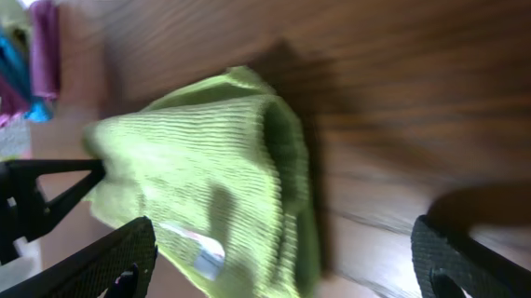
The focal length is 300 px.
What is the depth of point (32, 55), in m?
0.441
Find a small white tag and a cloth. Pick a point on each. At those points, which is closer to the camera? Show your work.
Small white tag: at (210, 261), depth ≈ 15.4 cm
Cloth: at (42, 9), depth ≈ 44.1 cm
Depths: 15.4 < 44.1
Closer to the camera: small white tag
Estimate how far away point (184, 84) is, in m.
0.193
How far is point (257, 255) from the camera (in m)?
0.129
